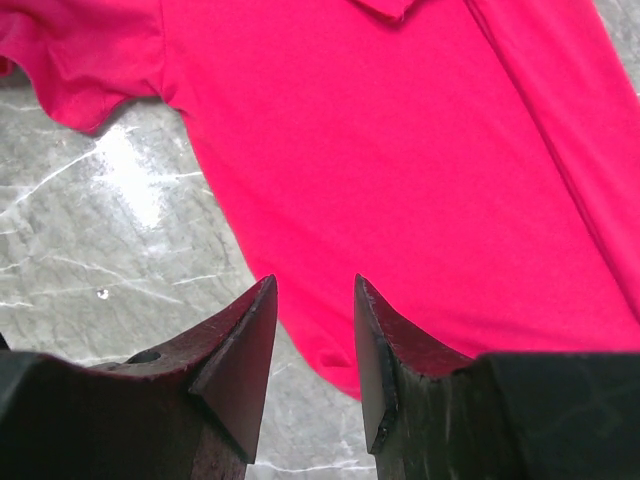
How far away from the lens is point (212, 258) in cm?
28.7

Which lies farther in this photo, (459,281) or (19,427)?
(459,281)

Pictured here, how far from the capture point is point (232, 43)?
0.284 metres

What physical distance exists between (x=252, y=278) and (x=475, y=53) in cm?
24.2

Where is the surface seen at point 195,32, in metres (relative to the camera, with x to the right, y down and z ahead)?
(-0.095, -0.148, 0.280)

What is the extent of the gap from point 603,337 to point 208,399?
0.349 m

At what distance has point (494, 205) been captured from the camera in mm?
305

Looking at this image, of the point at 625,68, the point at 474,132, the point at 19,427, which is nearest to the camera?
the point at 19,427

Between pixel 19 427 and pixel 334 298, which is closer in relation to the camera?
pixel 19 427

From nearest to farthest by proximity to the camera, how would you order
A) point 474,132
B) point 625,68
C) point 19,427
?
point 19,427 < point 474,132 < point 625,68

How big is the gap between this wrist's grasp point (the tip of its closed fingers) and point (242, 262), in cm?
15.1

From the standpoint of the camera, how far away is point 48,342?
27.5cm

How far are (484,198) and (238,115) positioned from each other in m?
0.196

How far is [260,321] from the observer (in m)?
0.118

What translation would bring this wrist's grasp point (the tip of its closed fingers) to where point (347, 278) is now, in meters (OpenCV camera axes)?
(0.020, 0.012, 0.145)

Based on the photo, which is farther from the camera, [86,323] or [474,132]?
[474,132]

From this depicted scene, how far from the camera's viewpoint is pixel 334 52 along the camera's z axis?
29.3 centimetres

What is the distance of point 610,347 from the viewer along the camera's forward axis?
313 mm

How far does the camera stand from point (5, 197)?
10.71 inches

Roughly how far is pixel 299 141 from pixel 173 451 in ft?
0.830

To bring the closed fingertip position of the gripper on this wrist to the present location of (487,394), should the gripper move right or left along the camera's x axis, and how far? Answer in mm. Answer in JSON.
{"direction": "right", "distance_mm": 19}

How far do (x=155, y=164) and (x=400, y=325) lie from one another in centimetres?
24.5

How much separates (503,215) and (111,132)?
29.9 centimetres

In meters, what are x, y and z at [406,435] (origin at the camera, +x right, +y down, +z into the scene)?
(0.012, 0.029, 0.058)

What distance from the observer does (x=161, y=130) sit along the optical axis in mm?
283

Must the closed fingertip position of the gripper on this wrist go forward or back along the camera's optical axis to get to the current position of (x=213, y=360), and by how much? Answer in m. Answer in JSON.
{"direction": "back", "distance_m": 0.074}

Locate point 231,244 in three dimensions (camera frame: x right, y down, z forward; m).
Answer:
(-0.071, 0.005, 0.288)
